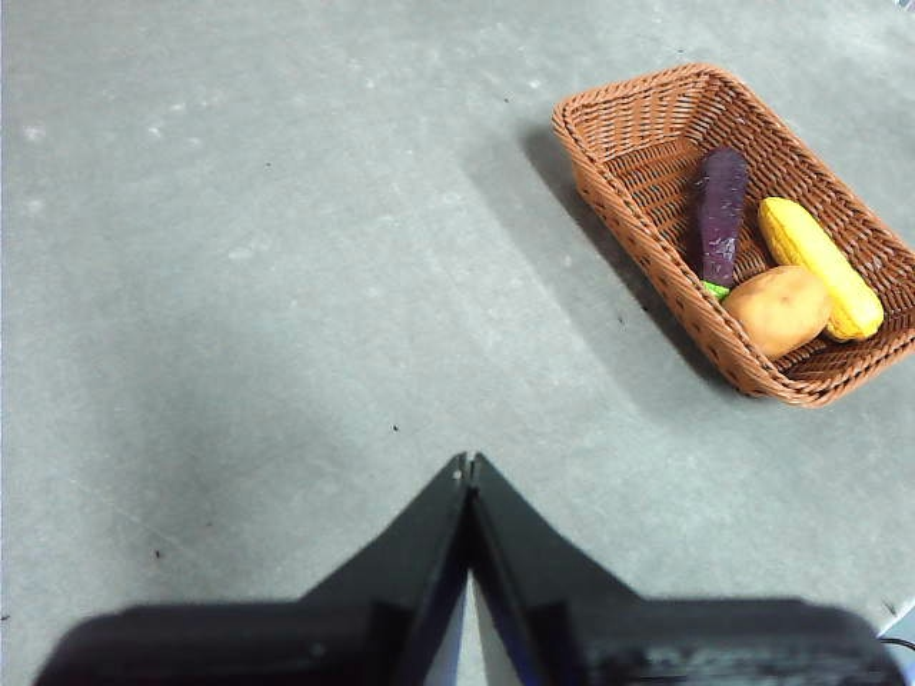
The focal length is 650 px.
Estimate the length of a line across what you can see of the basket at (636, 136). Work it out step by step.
Actual span ≈ 28.9 cm
Opposite edges: (628, 80), (869, 377)
Span in the image = √((869 - 628)² + (377 - 80)²) = 382 px
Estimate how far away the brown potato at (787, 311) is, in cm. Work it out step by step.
Actual span ≈ 5.6 cm
Opposite edges: (757, 276), (811, 339)
Span in the image = √((811 - 757)² + (339 - 276)²) = 83 px
Depth = focal length × actual span / span in the image = 650 × 5.6 / 83 = 43.9 cm
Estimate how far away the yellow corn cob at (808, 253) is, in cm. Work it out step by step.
Actual span ≈ 12.7 cm
Opposite edges: (769, 197), (867, 336)
Span in the image = √((867 - 769)² + (336 - 197)²) = 170 px
Depth = focal length × actual span / span in the image = 650 × 12.7 / 170 = 48.6 cm
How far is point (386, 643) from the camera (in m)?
0.061
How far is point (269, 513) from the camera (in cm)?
37.4
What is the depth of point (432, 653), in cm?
8.9
